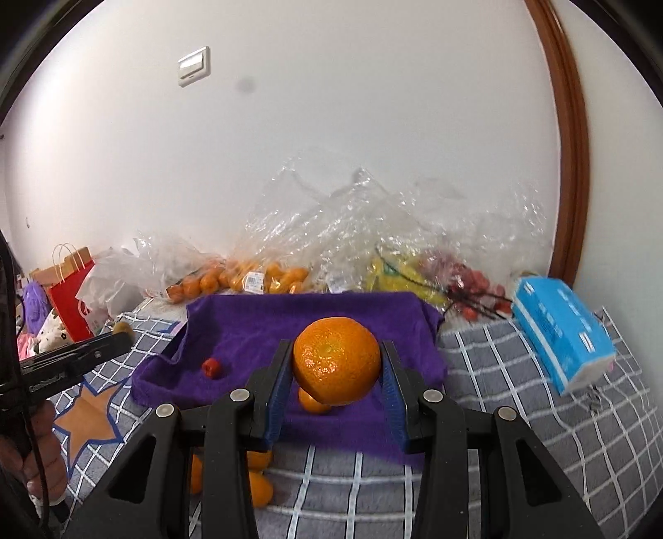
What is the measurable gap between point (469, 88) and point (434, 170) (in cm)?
19.1

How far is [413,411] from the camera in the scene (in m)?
0.071

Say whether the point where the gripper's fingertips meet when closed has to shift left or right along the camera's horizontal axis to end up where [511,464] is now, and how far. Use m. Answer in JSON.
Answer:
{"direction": "right", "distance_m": 0.045}

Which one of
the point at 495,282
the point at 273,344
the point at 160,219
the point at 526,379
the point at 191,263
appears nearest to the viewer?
the point at 526,379

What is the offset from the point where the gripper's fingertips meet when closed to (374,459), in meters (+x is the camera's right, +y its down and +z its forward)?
(0.031, 0.115, 0.050)

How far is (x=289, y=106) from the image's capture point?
389 mm

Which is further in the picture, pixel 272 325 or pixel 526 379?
pixel 272 325

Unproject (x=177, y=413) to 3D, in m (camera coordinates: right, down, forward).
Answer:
(-0.052, 0.042, 0.063)

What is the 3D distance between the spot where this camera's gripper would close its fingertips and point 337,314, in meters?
0.234

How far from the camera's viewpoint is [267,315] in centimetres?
37.7

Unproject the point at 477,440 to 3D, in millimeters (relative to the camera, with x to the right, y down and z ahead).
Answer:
(45, 51, 61)

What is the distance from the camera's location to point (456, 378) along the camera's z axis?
24.2 cm

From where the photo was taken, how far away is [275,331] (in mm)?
352

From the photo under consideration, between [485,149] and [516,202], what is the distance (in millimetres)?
123

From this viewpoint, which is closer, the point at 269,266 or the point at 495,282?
the point at 495,282

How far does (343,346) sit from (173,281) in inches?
16.19

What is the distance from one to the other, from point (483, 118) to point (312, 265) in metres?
0.431

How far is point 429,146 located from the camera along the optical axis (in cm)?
39.3

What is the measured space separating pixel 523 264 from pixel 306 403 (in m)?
0.472

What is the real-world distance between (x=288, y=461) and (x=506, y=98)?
0.648 metres

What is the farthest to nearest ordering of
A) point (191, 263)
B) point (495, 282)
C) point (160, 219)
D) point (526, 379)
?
point (160, 219), point (191, 263), point (495, 282), point (526, 379)

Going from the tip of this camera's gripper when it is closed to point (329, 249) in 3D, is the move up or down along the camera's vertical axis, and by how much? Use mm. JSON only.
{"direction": "up", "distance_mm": 92}

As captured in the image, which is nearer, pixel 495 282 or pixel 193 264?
pixel 495 282

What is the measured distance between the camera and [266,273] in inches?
17.37

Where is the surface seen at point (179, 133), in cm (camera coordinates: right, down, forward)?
(-35.9, -34.0, 42.6)

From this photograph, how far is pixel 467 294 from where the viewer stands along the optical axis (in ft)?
1.124

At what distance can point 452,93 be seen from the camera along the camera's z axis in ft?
1.103
